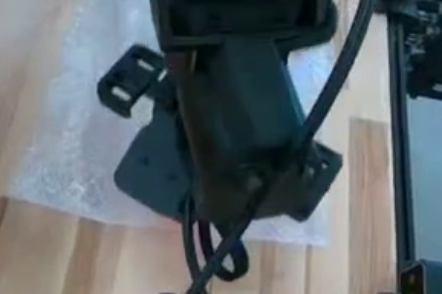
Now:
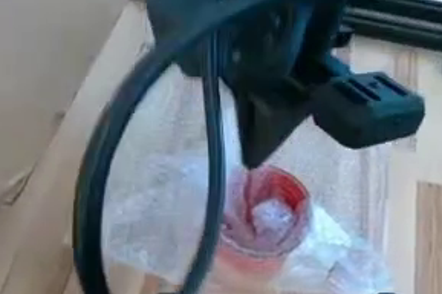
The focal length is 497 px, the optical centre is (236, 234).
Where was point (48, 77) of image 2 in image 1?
out of view
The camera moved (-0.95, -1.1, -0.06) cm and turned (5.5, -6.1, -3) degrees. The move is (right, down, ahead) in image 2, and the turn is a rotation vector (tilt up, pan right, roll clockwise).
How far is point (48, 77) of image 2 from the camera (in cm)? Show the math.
In image 1: out of view, so can't triangulate
Depth: about 28.2 cm
